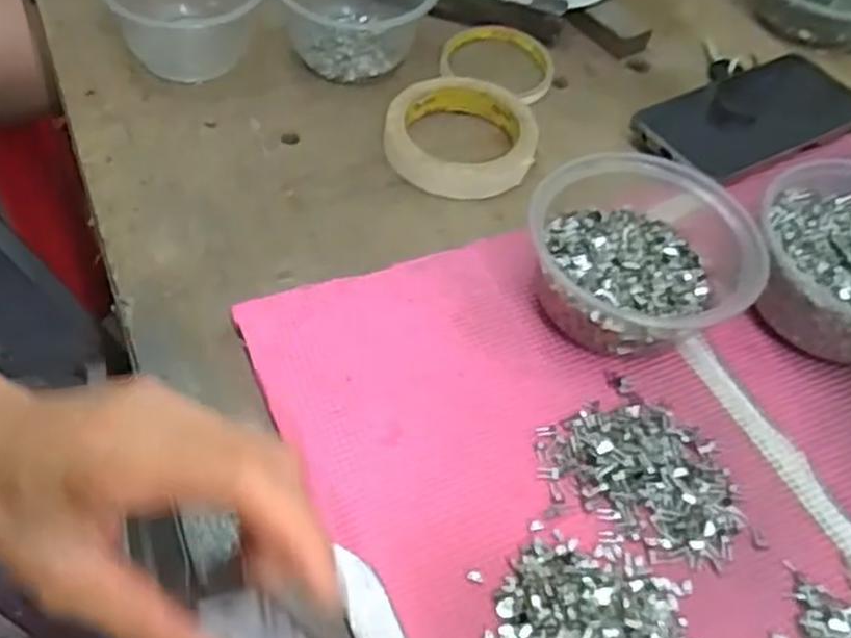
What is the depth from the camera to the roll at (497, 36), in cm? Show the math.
Opposite edges: (446, 42), (553, 79)
Actual size across the line of sight ≈ 8.5 cm
Size in the image = √((553 - 446)² + (79 - 42)²) = 113 px
Focal length ≈ 810 px
Distance = focal length · actual size / size in the image = 810 · 8.5 / 113 = 60.9 cm
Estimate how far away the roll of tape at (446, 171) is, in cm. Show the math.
Opposite edges: (382, 139), (538, 139)
Actual size across the line of sight ≈ 10.5 cm
Size in the image = 538 - 382 = 156 px
Distance = focal length · actual size / size in the image = 810 · 10.5 / 156 = 54.5 cm
